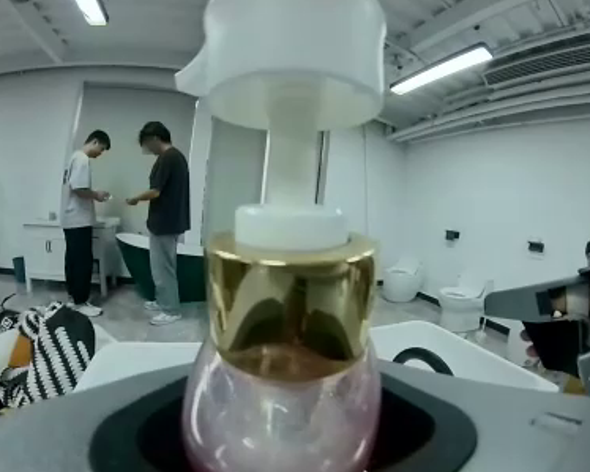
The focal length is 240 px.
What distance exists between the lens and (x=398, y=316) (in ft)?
8.927

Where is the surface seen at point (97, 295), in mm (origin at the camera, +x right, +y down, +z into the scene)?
(-2116, 635, 2061)

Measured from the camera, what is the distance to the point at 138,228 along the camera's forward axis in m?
2.713

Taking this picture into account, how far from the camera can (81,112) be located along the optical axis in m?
2.239

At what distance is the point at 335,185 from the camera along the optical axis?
11.760 feet

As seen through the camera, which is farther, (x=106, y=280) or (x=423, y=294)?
(x=423, y=294)

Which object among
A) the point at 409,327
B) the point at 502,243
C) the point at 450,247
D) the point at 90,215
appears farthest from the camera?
the point at 450,247

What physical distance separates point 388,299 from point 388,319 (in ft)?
2.415

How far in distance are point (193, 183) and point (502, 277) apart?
4.022m

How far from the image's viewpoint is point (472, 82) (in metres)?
2.285

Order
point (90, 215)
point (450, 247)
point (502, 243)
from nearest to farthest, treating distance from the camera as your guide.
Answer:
point (90, 215), point (502, 243), point (450, 247)

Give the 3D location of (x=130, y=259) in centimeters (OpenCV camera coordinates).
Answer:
(-164.6, 23.0, 209.0)

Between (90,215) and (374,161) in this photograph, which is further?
(374,161)

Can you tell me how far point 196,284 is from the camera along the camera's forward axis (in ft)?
7.883

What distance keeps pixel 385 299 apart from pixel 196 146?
336.7 cm

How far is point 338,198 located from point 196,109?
2.377 meters

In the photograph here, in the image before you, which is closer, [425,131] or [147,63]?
[147,63]

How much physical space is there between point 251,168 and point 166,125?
1280 mm

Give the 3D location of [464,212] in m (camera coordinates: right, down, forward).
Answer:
(2.338, -0.337, 2.925)

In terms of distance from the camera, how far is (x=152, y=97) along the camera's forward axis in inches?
102.19

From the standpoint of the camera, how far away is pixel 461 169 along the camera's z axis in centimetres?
298.3

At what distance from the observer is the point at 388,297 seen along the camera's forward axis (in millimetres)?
3303

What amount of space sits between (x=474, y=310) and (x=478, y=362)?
1879 millimetres
